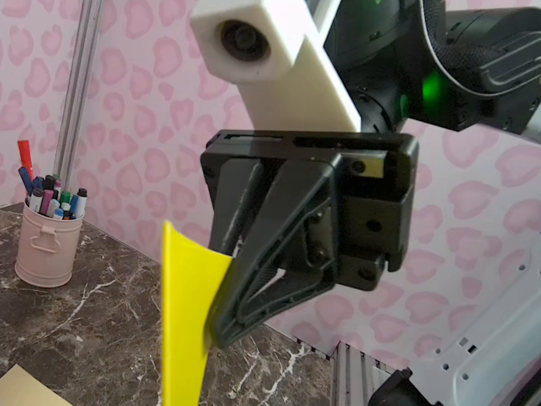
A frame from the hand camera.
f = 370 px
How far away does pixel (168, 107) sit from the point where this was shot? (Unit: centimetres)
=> 78.6 cm
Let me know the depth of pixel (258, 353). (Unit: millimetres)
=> 627 mm
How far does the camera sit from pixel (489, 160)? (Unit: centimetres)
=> 71.5 cm
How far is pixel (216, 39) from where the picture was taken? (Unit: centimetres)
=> 14.3 cm
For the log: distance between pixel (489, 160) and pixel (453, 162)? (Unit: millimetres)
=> 47 mm
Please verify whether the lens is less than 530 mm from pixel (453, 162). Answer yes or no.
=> No
